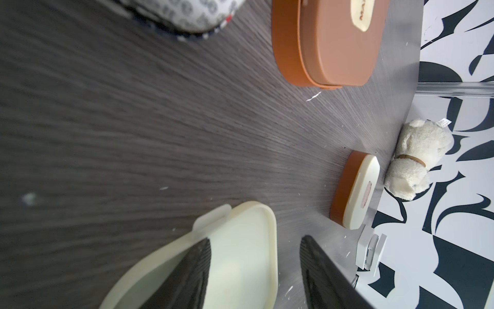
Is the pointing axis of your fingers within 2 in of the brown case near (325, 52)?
No
